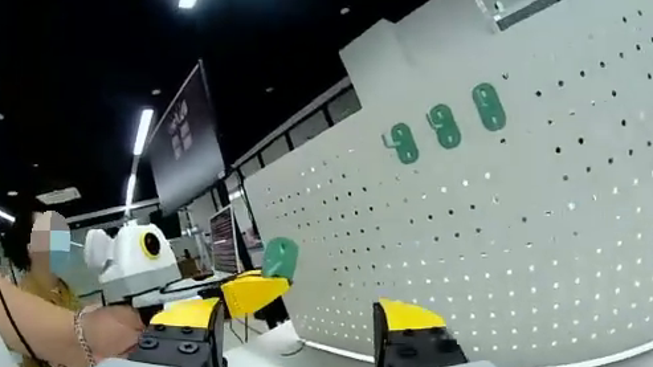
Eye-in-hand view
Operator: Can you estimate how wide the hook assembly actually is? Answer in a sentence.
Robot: The hook assembly is roughly 26 mm across.
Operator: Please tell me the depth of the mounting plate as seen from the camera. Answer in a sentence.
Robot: From the viewpoint of this photo, the mounting plate is 203 mm away.
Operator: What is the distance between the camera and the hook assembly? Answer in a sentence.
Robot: The distance between the lens and the hook assembly is 202 mm.
